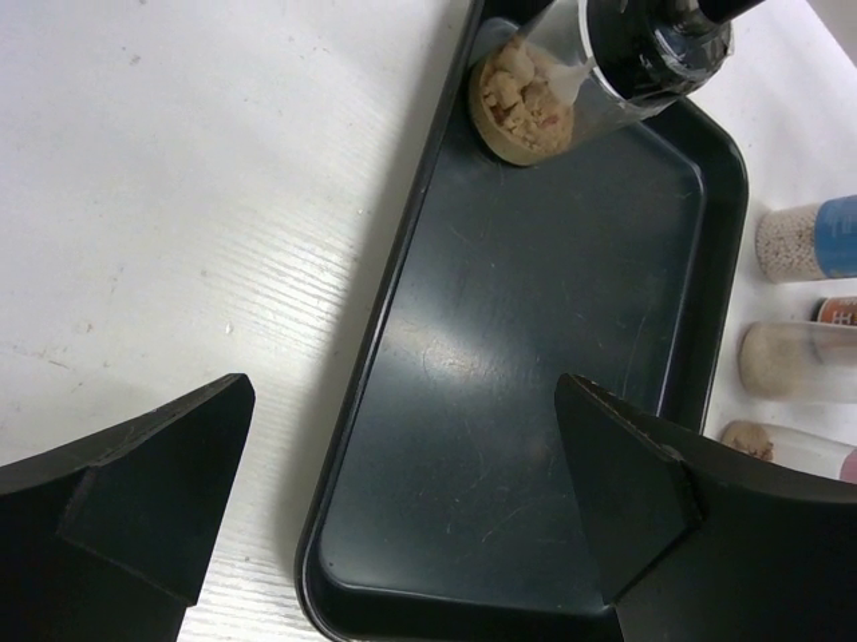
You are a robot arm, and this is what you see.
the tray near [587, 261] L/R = right
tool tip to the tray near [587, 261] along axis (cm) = 15
